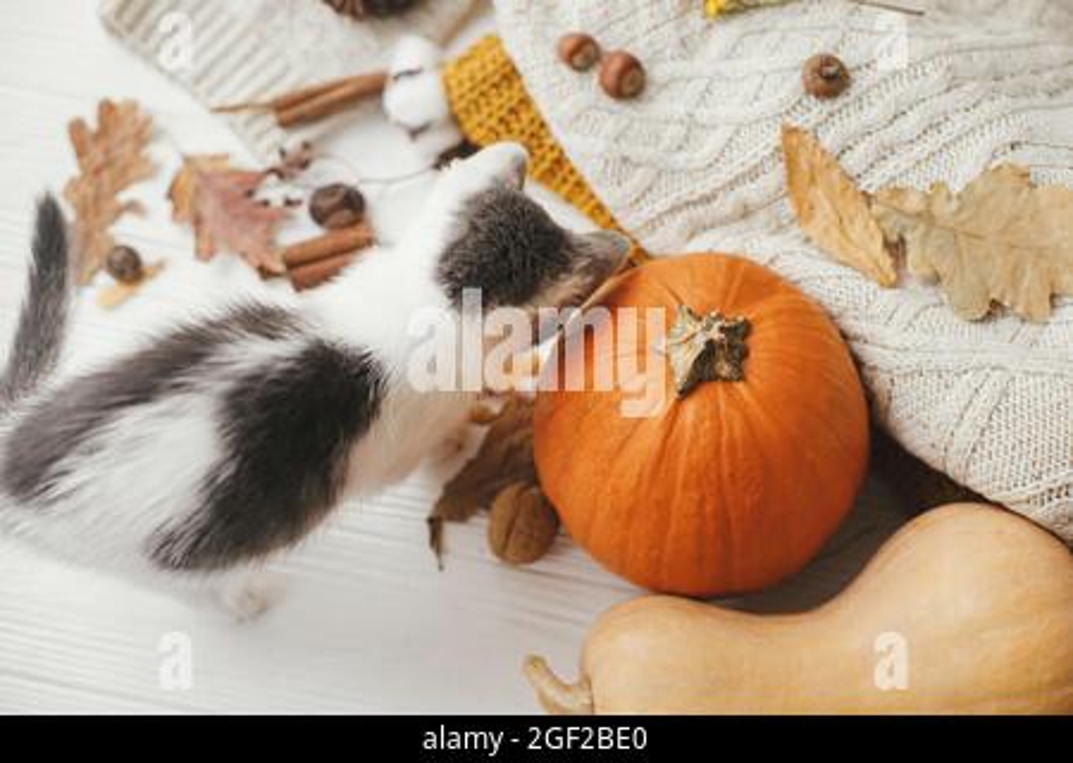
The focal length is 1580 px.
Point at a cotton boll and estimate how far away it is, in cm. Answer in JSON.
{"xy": [420, 98], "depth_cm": 71.9}
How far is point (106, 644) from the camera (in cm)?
68.5
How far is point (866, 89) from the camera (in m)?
0.66
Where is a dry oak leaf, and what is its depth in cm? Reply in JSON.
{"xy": [106, 177], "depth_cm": 74.9}
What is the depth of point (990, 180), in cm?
62.7
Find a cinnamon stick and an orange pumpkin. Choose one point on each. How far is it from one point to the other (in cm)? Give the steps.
Cinnamon stick: pixel (315, 98), depth ~ 74.4 cm
Orange pumpkin: pixel (702, 427), depth ~ 60.1 cm
Offset across the image ~ 22.4 cm
Depth offset = 74.4 - 60.1 = 14.3 cm
Straight-line distance = sqrt(offset across the image**2 + depth offset**2) = sqrt(22.4**2 + 14.3**2) = 26.6 cm
